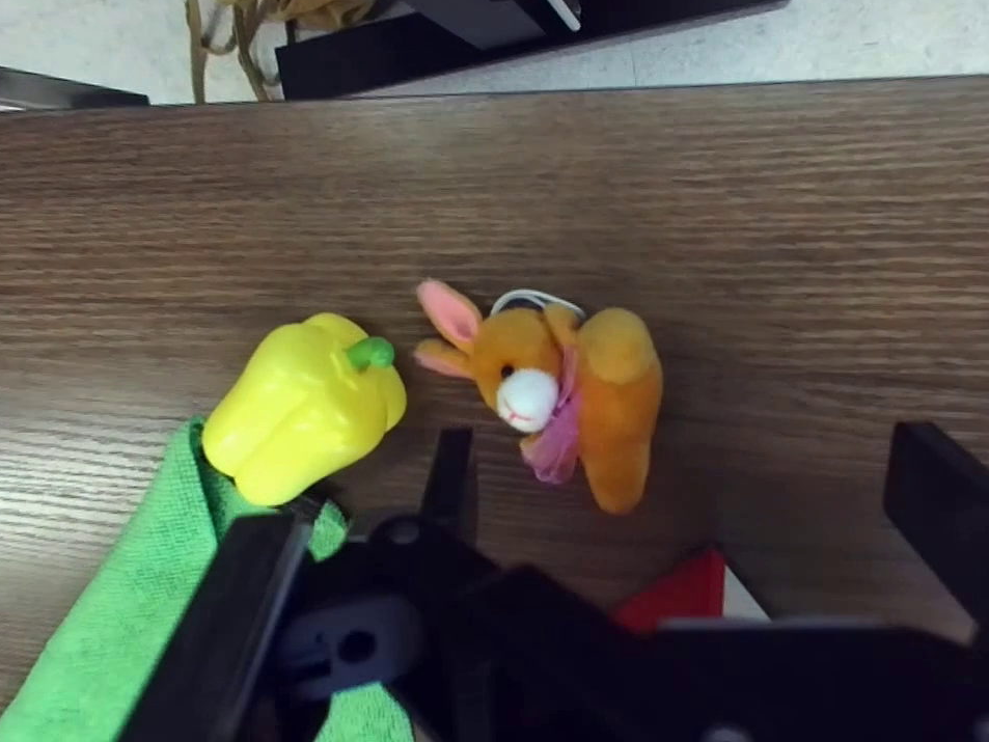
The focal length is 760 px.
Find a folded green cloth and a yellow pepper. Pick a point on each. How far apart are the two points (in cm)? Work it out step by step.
Folded green cloth: pixel (102, 639), depth ~ 30.1 cm
Yellow pepper: pixel (298, 410), depth ~ 23.0 cm
Offset in the image plane ~ 13.9 cm
Depth offset = 30.1 - 23.0 = 7.1 cm
Distance = sqrt(offset in the image plane**2 + depth offset**2) = sqrt(13.9**2 + 7.1**2) = 15.6 cm
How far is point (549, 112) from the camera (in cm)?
22.9
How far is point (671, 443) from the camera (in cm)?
24.3
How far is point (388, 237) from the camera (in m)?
0.247
